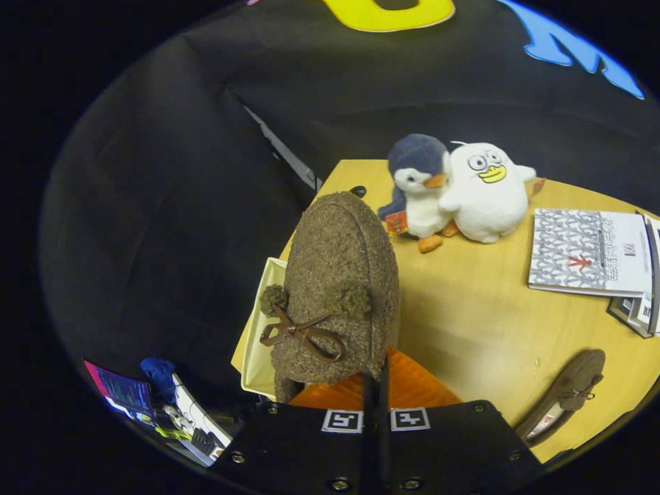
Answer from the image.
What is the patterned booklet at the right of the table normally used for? Reading
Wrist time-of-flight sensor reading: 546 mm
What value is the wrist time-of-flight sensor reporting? The wrist time-of-flight sensor is reporting 546 mm.
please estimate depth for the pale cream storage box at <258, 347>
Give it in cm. 33.0 centimetres
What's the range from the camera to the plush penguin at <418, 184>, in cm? 30.1 centimetres
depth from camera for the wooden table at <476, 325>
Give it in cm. 30.4 centimetres
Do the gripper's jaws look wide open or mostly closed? Mostly closed
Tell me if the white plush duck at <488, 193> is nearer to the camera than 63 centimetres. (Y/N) Y
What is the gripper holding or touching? A fuzzy brown shoe
